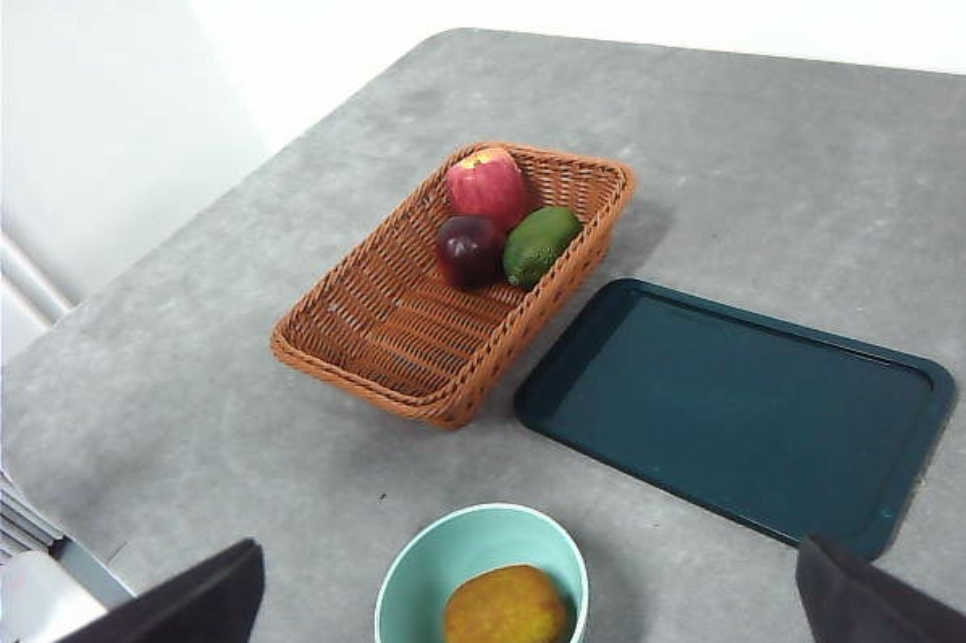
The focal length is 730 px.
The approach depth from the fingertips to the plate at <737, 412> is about 349 millimeters.
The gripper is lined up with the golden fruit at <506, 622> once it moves 13 millimeters left and 192 millimeters down.
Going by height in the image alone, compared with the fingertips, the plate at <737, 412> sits higher.
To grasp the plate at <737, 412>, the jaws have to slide right.
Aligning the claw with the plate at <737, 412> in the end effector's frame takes 140 millimeters right and 124 millimeters down.
